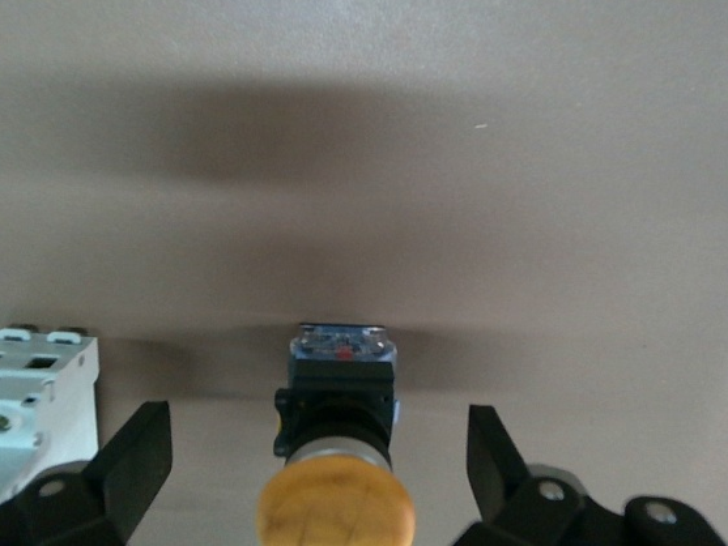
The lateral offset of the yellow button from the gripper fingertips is 6 millimeters right.
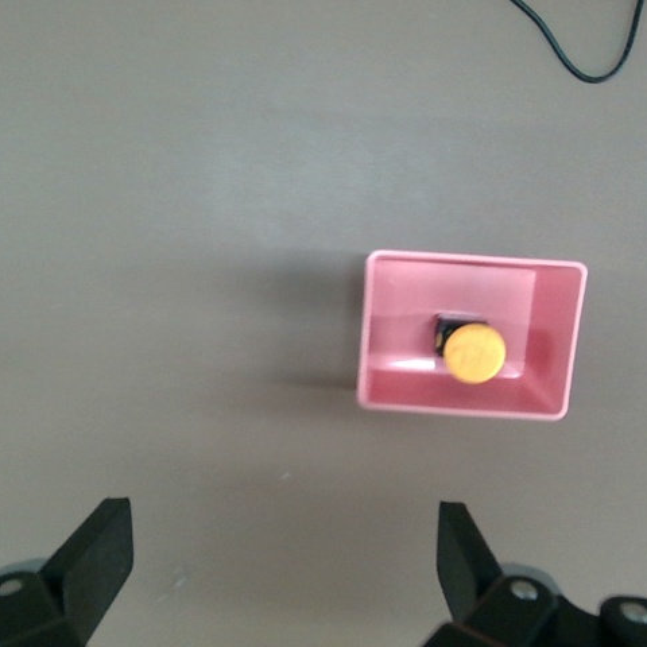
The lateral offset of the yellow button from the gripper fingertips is 109 millimeters right.
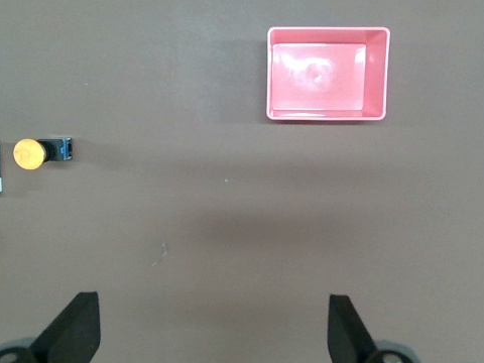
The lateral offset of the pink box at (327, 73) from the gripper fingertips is 129 millimeters right.
